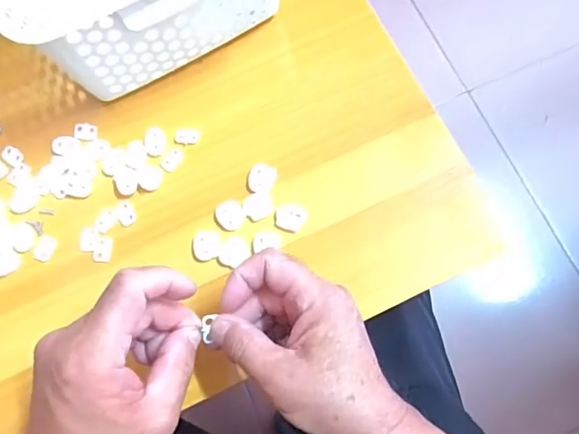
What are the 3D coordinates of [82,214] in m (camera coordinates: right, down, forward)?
(-0.163, -0.002, 0.385)

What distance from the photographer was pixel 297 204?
0.375 meters

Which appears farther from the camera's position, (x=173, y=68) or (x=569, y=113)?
(x=569, y=113)

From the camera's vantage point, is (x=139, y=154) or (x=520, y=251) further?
(x=520, y=251)

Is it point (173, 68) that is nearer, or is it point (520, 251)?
point (173, 68)

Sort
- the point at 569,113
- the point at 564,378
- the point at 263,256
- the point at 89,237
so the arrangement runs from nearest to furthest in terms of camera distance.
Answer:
the point at 263,256
the point at 89,237
the point at 564,378
the point at 569,113

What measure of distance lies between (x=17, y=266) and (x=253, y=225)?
0.184 meters

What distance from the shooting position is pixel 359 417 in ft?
0.883

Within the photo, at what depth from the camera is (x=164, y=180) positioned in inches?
15.34

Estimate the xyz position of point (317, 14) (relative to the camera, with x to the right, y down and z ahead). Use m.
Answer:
(0.025, -0.175, 0.422)

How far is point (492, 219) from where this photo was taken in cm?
96.8

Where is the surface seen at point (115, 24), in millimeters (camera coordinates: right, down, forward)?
(-115, -128, 324)

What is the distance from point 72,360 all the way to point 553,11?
3.848 ft

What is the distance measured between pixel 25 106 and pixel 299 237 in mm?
261

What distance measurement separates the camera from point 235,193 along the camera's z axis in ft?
1.264

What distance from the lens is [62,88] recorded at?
42.0cm

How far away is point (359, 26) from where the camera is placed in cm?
41.9

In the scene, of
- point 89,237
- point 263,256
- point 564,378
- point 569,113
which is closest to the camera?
point 263,256

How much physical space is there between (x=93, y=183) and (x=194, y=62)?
0.133 metres

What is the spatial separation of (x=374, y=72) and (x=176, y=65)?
16.4 cm

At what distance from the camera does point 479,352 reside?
101.1 centimetres

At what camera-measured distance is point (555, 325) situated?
891 millimetres

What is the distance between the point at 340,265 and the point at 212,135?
148 millimetres
